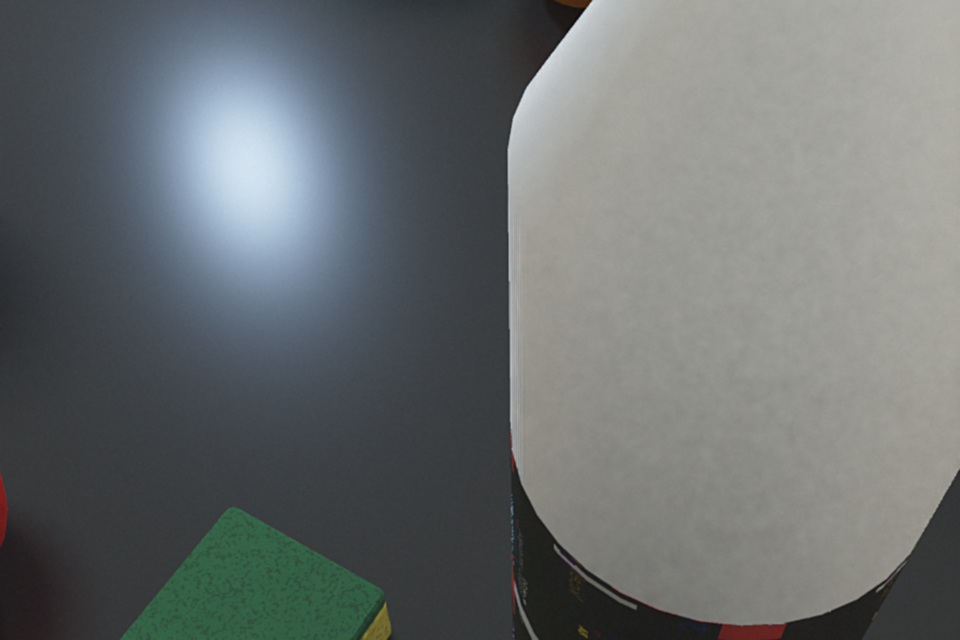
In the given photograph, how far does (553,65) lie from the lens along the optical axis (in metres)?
0.177

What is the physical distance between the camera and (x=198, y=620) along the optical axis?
352 mm

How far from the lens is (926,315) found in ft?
0.493

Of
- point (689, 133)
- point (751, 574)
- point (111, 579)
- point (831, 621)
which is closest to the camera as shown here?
point (689, 133)

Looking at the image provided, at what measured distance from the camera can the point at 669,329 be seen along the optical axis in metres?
0.157

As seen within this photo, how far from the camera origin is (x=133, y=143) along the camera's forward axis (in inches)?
20.80

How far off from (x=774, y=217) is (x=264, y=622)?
25.2cm

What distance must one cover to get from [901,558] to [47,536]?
29.8cm

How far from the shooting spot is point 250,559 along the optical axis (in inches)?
14.34

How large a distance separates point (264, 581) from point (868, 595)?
0.659ft

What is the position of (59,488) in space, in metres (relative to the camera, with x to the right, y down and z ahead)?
(-0.152, 0.061, 0.415)

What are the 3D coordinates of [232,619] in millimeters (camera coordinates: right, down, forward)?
(-76, 91, 352)

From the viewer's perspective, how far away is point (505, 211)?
0.495 m

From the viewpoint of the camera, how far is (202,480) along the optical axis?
1.365ft

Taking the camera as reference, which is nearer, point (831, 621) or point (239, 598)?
point (831, 621)

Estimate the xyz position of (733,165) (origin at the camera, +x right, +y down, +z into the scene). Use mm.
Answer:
(32, -19, 145)

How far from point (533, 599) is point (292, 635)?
0.115 metres

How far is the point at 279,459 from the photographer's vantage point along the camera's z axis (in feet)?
1.380

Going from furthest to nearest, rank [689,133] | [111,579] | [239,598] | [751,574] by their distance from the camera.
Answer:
[111,579] > [239,598] > [751,574] > [689,133]

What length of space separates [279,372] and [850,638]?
0.262 meters

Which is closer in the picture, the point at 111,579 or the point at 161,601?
the point at 161,601

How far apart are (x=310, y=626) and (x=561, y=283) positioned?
0.710ft

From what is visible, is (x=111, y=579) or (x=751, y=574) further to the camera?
(x=111, y=579)
